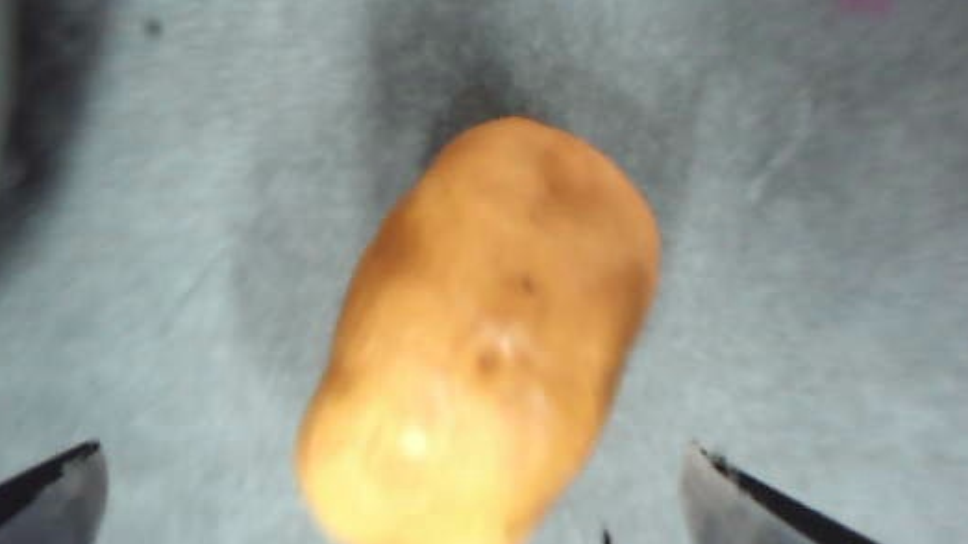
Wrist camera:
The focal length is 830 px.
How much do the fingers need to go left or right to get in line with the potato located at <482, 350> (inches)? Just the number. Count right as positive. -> +0.5
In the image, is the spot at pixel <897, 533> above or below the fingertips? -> below
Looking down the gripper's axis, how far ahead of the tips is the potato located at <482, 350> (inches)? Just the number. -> 0.7
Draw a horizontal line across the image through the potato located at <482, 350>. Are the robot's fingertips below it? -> yes
